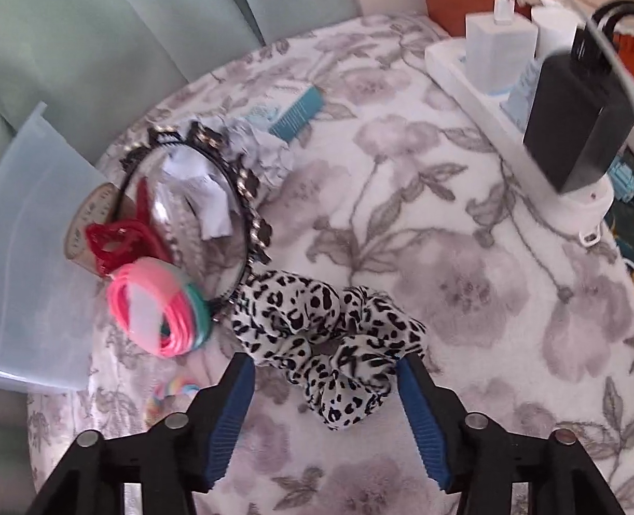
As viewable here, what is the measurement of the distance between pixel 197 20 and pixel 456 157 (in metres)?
0.327

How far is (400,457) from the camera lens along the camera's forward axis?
12.9 centimetres

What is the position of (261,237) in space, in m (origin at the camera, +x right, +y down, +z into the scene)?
(-0.030, -0.011, 0.172)

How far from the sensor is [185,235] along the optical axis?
18.8cm

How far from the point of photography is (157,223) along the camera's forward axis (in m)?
0.194

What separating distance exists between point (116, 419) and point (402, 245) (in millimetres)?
258

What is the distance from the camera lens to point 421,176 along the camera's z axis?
19.3cm

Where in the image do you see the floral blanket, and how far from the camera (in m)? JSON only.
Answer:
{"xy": [473, 273], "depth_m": 0.156}

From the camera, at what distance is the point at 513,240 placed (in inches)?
6.04

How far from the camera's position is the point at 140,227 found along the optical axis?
0.658 feet

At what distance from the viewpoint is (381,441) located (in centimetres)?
13.6

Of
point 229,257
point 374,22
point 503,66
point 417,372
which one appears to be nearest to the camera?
point 417,372

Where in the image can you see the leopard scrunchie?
(333,350)

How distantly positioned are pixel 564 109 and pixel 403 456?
17.8 centimetres

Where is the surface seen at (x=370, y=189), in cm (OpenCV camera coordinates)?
(3.4, -4.4, 20.2)

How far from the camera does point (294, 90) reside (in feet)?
0.799

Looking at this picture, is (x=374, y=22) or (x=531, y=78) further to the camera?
(x=374, y=22)

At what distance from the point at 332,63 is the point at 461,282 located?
262 millimetres

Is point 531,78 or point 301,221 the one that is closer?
point 531,78
